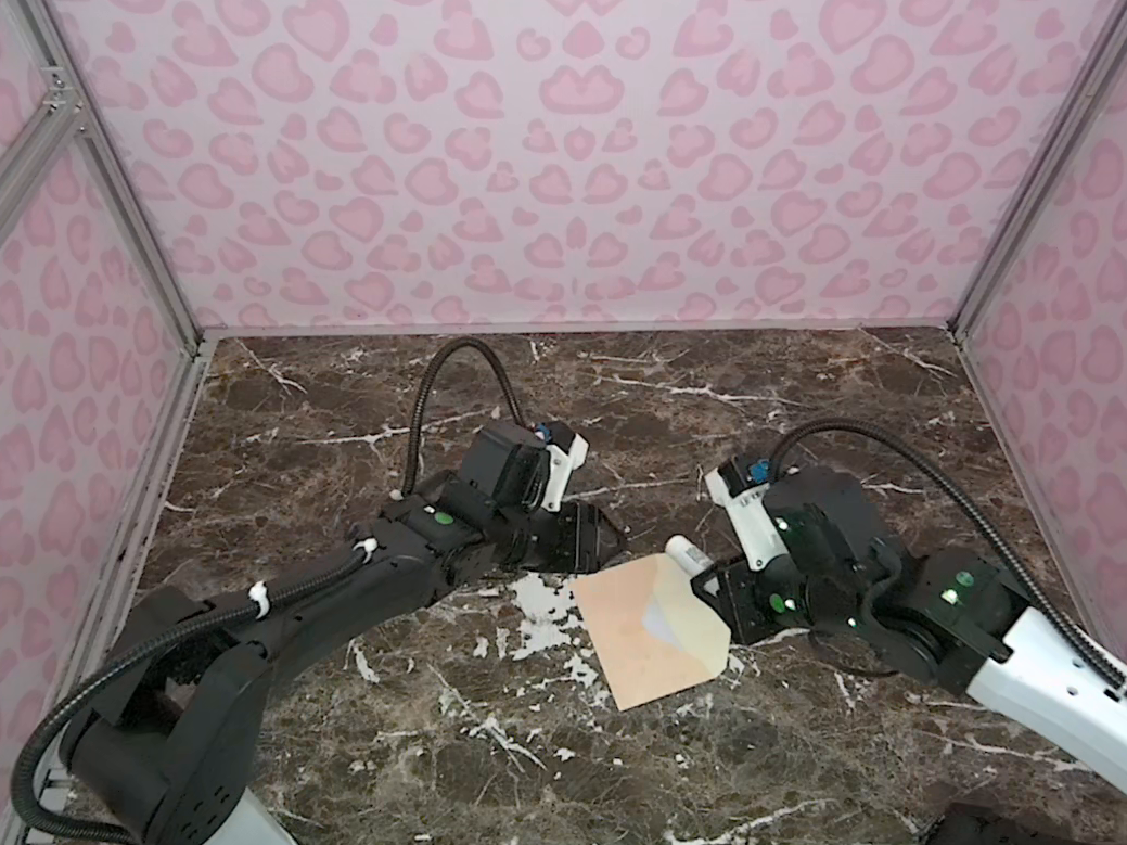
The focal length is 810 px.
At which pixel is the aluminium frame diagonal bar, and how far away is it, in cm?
(27, 159), 85.4 cm
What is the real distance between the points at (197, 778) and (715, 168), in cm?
91.3
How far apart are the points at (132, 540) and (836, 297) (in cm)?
104.9
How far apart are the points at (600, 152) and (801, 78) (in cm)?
25.5
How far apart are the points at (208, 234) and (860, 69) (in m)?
0.88
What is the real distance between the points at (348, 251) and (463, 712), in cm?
65.0
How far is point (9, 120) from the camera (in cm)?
87.5
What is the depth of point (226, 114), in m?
1.00
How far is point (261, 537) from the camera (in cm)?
101.2
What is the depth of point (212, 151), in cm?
104.1
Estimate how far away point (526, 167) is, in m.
1.06
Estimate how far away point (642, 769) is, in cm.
83.3
